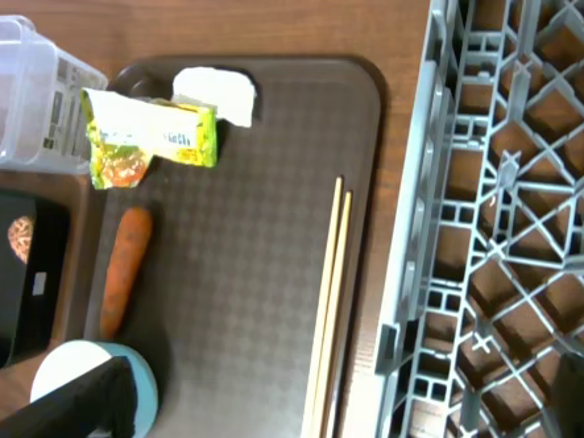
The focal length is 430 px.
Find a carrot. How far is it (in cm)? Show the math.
Pixel: (137, 223)
Opposite edges: (101, 332), (142, 209)
Size in pixels = sqrt((142 - 101)**2 + (332 - 209)**2) = 130 px
Actual size ~ 13.0 cm
Depth = focal length * actual size / size in pixels = 430 * 13.0 / 130 = 43.0 cm
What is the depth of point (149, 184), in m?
0.430
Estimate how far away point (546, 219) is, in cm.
30.4
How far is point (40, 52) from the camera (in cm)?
38.5
